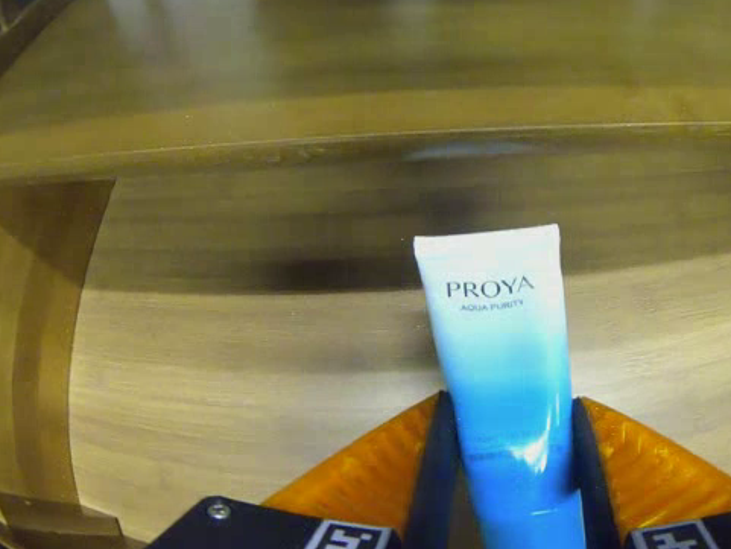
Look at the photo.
the surface at (626, 292) distance to camera: 9 inches
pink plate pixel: Can't see any pink plate
